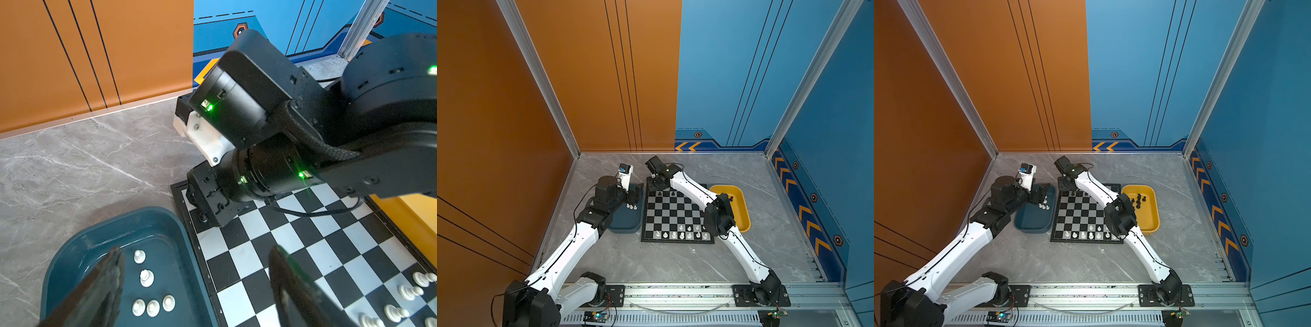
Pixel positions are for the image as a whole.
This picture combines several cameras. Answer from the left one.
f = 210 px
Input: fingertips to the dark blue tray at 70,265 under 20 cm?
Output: no
